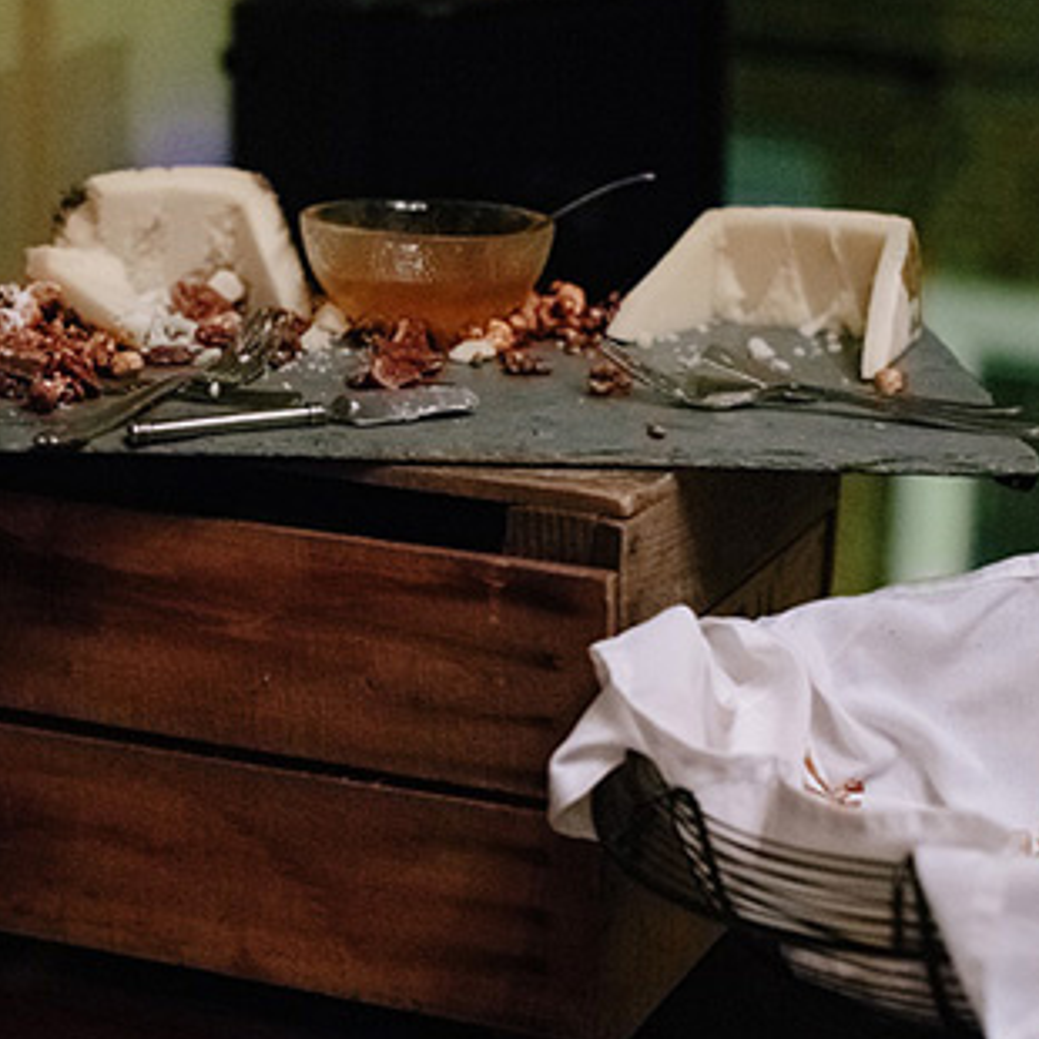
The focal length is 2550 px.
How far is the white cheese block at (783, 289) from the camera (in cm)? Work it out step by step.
Opposite edges: (627, 294), (916, 338)
Actual size parallel to the image plane ≈ 17.7 cm
Size in pixels = √((916 − 627)² + (338 − 294)²) = 292 px
Distance = focal length × actual size / size in pixels = 2550 × 17.7 / 292 = 154.6 cm
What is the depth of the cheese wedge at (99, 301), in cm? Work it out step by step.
Opposite edges: (31, 248), (150, 340)
Actual size parallel to the image plane ≈ 8.9 cm
Size in pixels = √((150 − 31)² + (340 − 248)²) = 150 px
Distance = focal length × actual size / size in pixels = 2550 × 8.9 / 150 = 151.3 cm
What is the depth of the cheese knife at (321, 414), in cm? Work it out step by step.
Opposite edges: (124, 432), (477, 399)
Actual size parallel to the image plane ≈ 18.5 cm
Size in pixels = √((477 − 124)² + (432 − 399)²) = 355 px
Distance = focal length × actual size / size in pixels = 2550 × 18.5 / 355 = 132.9 cm
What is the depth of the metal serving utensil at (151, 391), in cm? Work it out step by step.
Opposite edges: (37, 449), (289, 314)
Actual size parallel to the image plane ≈ 15.5 cm
Size in pixels = √((289 − 37)² + (449 − 314)²) = 286 px
Distance = focal length × actual size / size in pixels = 2550 × 15.5 / 286 = 138.2 cm
